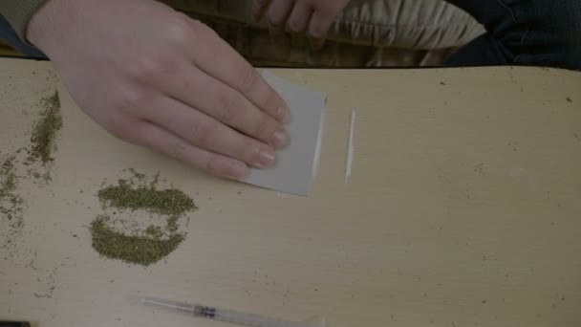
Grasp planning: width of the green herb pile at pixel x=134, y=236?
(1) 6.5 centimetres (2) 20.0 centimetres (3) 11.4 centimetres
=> (1)
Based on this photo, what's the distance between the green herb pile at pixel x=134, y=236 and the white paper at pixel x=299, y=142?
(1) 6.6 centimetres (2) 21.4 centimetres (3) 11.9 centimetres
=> (3)
